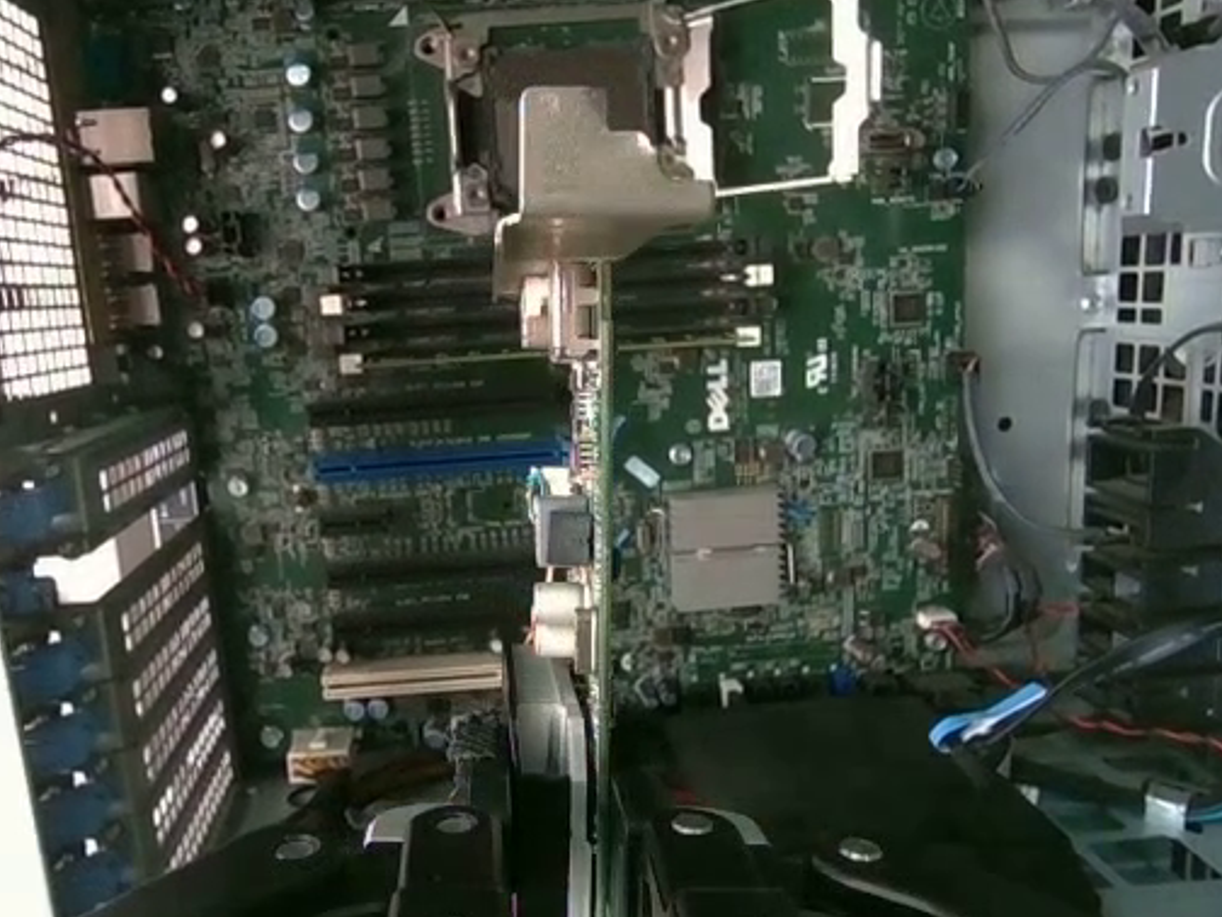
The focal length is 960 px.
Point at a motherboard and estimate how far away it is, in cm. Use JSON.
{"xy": [665, 466], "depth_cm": 35.9}
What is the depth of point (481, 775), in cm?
12.9
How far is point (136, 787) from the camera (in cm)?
26.7
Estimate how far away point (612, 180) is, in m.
0.12
